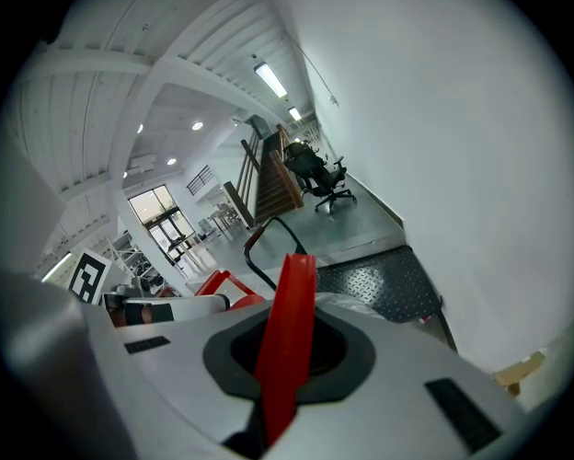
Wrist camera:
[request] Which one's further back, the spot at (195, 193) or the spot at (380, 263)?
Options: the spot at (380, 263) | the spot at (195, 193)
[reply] the spot at (195, 193)
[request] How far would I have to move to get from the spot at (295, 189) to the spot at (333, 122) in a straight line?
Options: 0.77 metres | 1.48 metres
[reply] 1.48 metres
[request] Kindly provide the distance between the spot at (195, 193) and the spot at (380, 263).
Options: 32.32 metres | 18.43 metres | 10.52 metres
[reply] 10.52 metres
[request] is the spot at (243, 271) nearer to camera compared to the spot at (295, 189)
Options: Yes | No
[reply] Yes
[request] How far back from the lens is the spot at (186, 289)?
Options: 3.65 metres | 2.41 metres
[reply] 2.41 metres
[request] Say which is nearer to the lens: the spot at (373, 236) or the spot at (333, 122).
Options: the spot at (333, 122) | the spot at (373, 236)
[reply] the spot at (373, 236)
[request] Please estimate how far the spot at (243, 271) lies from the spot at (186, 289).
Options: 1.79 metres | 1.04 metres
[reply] 1.79 metres
